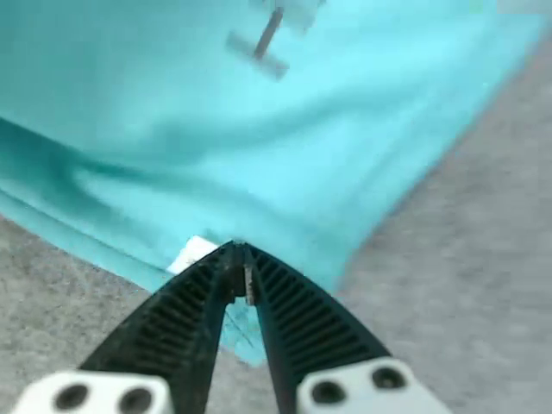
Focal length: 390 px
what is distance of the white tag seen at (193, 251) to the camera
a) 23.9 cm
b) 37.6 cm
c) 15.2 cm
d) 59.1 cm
c) 15.2 cm
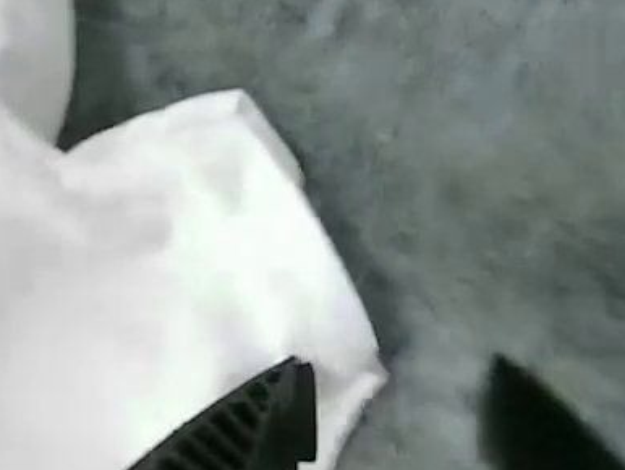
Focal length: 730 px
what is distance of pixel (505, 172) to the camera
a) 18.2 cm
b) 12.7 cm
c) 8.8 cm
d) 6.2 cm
b) 12.7 cm
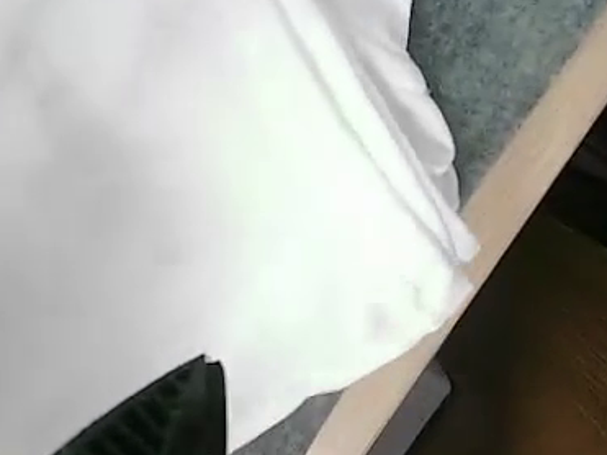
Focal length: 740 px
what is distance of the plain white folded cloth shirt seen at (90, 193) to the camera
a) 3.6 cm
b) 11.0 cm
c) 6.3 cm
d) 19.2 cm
d) 19.2 cm
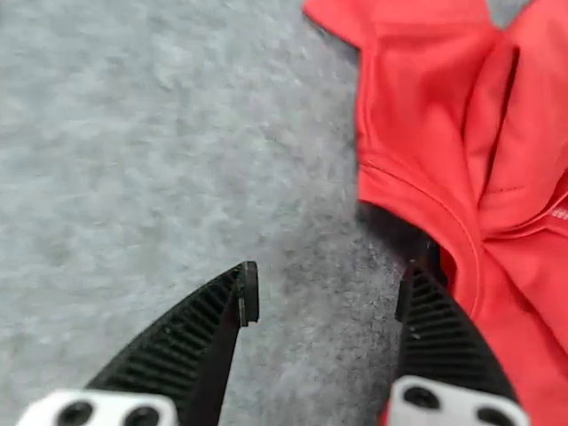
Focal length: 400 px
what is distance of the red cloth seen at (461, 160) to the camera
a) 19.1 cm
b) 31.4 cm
a) 19.1 cm
